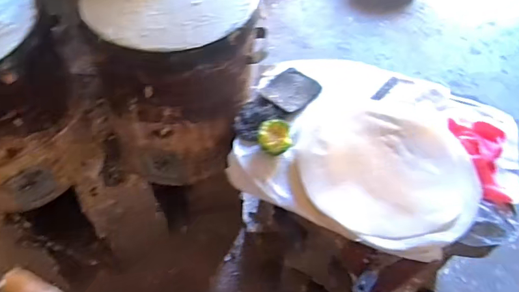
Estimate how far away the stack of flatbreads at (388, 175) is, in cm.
96.1
